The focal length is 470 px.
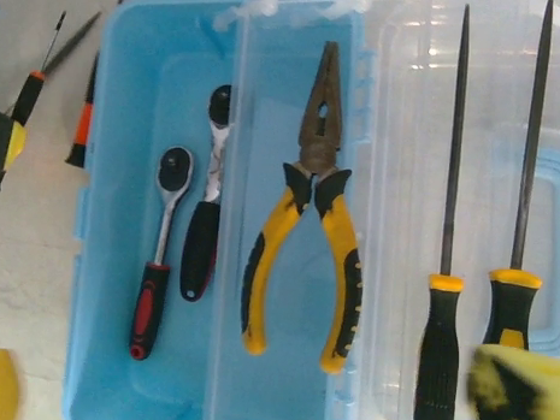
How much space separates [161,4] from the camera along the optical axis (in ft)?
0.89

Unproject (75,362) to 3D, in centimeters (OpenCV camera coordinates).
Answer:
(-11.8, 8.9, 26.5)

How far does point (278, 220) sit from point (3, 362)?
0.16 metres

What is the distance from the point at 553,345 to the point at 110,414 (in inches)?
10.52

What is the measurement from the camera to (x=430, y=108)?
316 mm

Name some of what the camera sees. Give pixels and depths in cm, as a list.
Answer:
- red-handled ratchet wrench (152,278): 31.7 cm

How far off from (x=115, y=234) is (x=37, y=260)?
0.10m

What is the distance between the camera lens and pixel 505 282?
0.19m

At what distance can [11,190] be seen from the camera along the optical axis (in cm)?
36.1

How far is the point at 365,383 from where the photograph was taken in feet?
1.02

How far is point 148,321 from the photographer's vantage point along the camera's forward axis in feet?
1.03

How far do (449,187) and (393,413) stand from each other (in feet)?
0.55

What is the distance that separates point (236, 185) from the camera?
323mm

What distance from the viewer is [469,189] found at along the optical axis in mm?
308

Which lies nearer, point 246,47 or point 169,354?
point 246,47

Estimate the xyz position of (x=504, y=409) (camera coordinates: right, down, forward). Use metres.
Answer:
(0.039, 0.035, 0.087)

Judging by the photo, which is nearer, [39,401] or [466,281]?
[466,281]
